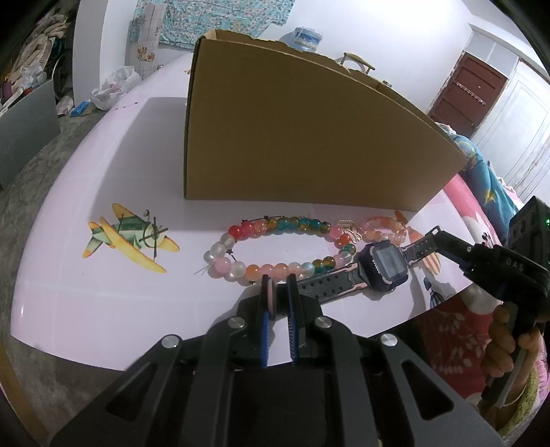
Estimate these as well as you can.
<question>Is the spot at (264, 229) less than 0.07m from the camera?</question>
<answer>no</answer>
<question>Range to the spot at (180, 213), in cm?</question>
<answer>About 13.7cm from the camera.</answer>
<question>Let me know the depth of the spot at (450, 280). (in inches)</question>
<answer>The depth is 7.7in.</answer>
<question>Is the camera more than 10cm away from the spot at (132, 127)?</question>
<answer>yes</answer>
